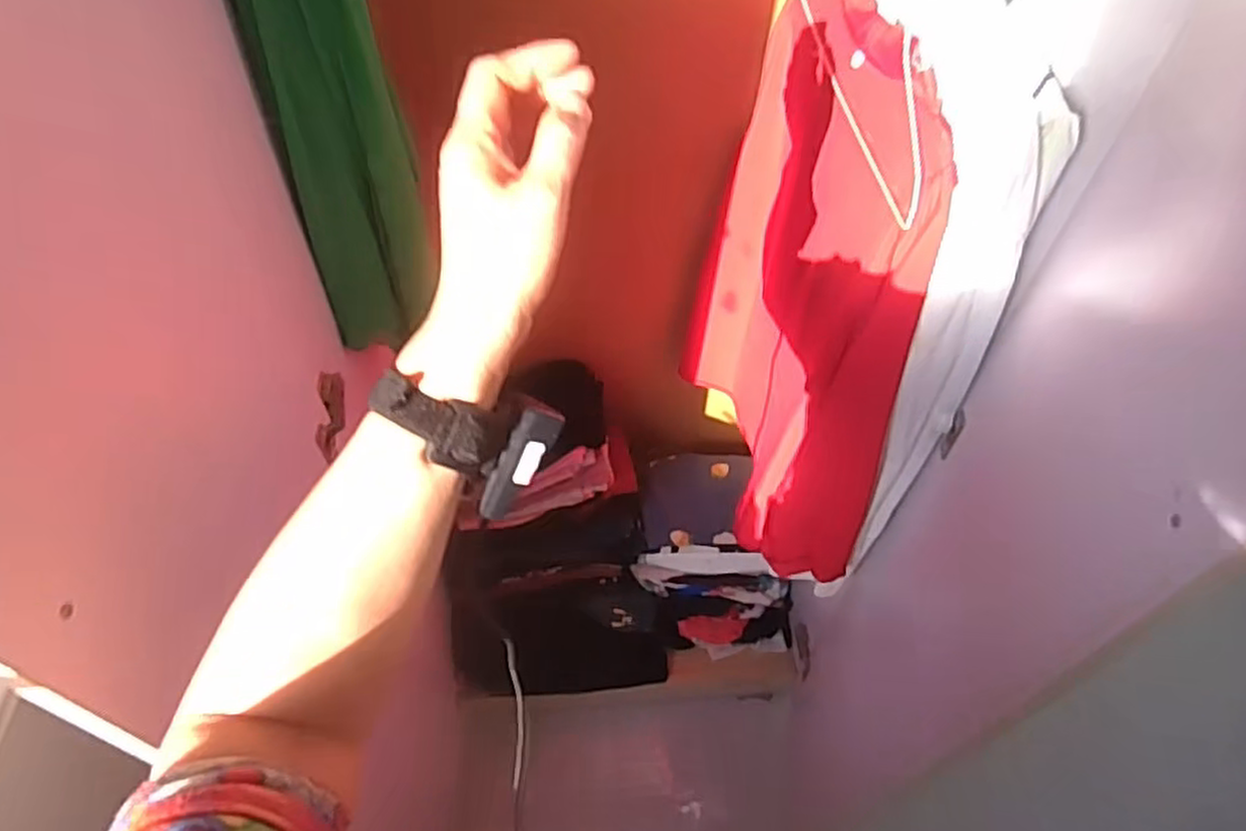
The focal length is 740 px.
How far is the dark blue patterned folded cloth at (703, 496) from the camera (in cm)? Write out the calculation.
Endpoints: (640, 489), (746, 489)
Real span: about 20.2 cm
Span in pixels = 746 - 640 = 106 px
Depth = focal length * real span / span in pixels = 740 * 20.2 / 106 = 141.0 cm
